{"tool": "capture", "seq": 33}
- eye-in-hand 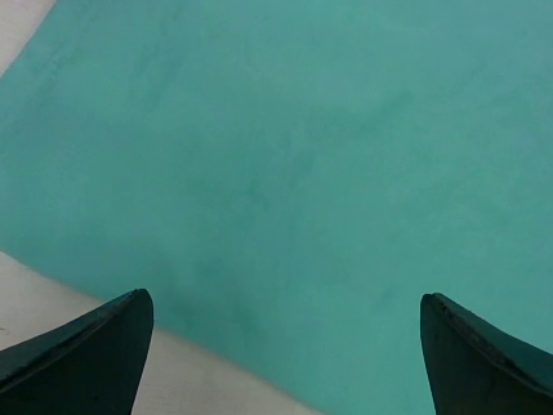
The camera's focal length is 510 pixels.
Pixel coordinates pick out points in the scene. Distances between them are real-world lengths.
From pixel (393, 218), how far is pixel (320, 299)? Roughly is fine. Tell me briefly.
distance from pixel (393, 218) to pixel (320, 299) is roughly 3 inches
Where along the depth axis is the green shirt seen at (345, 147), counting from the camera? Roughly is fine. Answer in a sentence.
The camera is separated from the green shirt seen at (345, 147) by 12 inches.
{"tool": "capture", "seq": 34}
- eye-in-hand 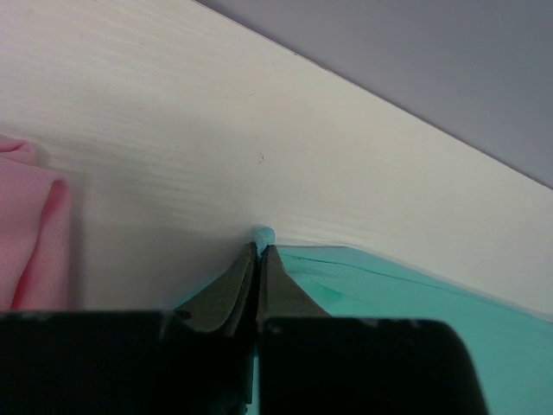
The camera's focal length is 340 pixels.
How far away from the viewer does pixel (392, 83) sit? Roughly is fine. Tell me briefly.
The depth of pixel (392, 83) is 7 inches.
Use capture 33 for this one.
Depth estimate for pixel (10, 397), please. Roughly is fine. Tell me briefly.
Measured from the camera, pixel (10, 397) is 3 inches away.
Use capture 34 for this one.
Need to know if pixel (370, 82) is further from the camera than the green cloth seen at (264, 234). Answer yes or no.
yes
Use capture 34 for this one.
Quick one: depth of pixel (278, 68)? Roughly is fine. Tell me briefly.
Pixel (278, 68) lies at roughly 6 inches from the camera.
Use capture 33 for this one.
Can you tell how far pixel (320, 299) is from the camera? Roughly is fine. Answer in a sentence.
The estimated depth of pixel (320, 299) from the camera is 11 inches.
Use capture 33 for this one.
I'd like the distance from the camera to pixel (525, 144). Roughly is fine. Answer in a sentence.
Seen from the camera, pixel (525, 144) lies at a depth of 14 inches.
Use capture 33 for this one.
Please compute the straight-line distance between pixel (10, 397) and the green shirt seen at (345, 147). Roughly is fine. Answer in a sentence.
The distance of pixel (10, 397) from the green shirt seen at (345, 147) is about 9 inches.
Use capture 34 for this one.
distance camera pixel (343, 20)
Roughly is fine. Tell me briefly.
The scene depth at pixel (343, 20) is 7 inches.
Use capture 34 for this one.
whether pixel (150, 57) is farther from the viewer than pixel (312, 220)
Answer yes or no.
no
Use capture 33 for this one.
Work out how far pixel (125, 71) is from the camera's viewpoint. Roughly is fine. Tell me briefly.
The scene depth at pixel (125, 71) is 10 inches.
